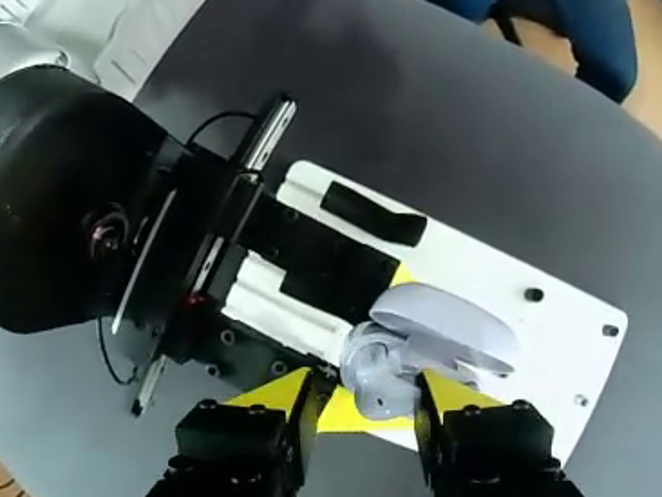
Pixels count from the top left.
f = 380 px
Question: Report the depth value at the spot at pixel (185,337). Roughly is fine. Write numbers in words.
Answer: one hundred twenty-two millimetres

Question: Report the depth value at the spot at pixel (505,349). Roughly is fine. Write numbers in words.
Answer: ninety-eight millimetres

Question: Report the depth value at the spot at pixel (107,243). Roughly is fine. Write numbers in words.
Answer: eighty-five millimetres

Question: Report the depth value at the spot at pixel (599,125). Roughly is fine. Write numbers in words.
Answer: two hundred sixty-seven millimetres

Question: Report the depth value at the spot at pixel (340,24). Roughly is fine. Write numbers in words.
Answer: two hundred ninety-four millimetres

